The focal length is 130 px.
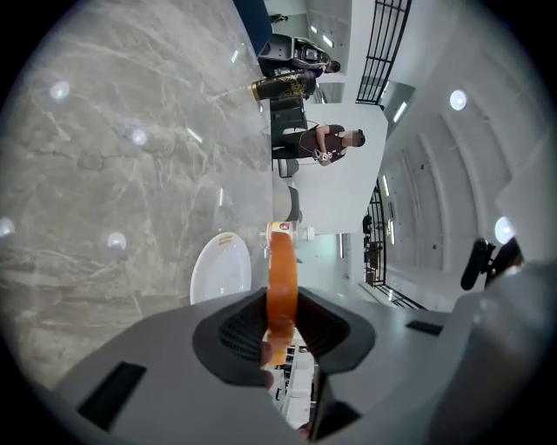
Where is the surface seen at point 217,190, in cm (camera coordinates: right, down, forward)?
(-9.6, -4.9, 18.7)

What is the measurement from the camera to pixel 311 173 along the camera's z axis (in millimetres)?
2823

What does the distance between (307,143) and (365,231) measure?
3690mm

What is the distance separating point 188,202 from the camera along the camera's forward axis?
0.438 ft

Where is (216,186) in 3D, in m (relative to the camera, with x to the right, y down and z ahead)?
(-0.097, -0.055, 0.185)

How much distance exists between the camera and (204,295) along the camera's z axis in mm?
134

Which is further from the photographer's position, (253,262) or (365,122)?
(365,122)

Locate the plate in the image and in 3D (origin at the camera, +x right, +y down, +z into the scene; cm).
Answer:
(221, 269), at (-8.4, 6.8, 17.3)

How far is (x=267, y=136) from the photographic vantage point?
0.476m

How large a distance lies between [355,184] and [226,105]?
124.23 inches

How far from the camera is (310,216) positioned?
111.68 inches

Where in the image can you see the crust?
(281, 279)

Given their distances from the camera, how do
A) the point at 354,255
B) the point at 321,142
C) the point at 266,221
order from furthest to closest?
the point at 354,255 > the point at 321,142 > the point at 266,221

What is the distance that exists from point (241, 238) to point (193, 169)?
0.538 ft

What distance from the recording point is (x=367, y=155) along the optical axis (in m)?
2.650

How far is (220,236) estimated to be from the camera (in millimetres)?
179

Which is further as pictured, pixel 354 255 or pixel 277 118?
pixel 354 255

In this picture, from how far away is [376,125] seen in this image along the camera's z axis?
2.610 metres

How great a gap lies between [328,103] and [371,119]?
1271mm
